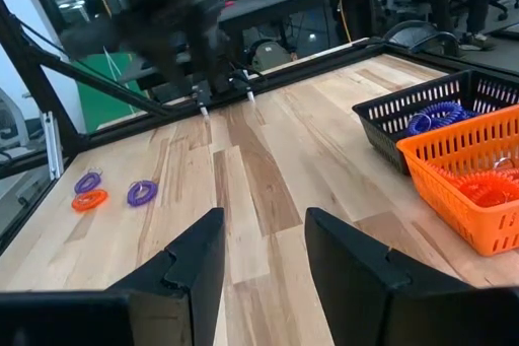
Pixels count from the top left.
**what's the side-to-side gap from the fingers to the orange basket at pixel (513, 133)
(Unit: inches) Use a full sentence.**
Measured sideways from the fingers, the position of the orange basket at pixel (513, 133) is 9.6 inches right.

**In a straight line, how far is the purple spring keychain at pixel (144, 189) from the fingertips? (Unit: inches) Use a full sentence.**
Measured at the fingertips, my distance to the purple spring keychain at pixel (144, 189) is 16.5 inches.

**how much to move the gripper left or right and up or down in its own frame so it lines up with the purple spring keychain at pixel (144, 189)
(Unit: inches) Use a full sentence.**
To center the purple spring keychain at pixel (144, 189) on the tool axis, the gripper moves 6.1 inches left and 6.0 inches down.

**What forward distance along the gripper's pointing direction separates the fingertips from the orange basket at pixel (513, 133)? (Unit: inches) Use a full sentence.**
To be level with the orange basket at pixel (513, 133), the gripper must still advance 7.9 inches.

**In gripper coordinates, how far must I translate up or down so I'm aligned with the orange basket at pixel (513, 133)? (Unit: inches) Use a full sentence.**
The TCP, moving up or down in the gripper frame to center on the orange basket at pixel (513, 133), needs to go 0.9 inches down.

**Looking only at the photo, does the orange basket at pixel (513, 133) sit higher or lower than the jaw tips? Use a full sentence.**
The orange basket at pixel (513, 133) is higher in the photo.

